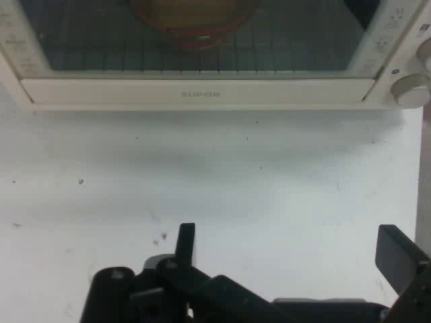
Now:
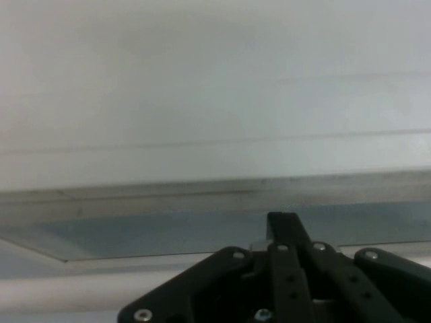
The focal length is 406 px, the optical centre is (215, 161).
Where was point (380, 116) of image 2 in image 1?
out of view
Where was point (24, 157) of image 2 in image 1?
out of view
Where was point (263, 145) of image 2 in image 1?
out of view
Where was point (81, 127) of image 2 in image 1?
out of view
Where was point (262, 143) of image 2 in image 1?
out of view
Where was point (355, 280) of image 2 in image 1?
on the gripper
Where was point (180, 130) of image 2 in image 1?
out of view
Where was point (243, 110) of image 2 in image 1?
out of view
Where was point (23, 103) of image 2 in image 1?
out of view
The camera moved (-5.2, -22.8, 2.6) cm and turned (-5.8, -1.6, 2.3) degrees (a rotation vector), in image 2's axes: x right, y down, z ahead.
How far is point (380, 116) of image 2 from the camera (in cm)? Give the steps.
In image 1: out of view, so can't triangulate
Depth ≈ 21.7 cm
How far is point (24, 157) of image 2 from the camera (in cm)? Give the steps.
In image 1: out of view, so can't triangulate
Depth ≈ 21.2 cm
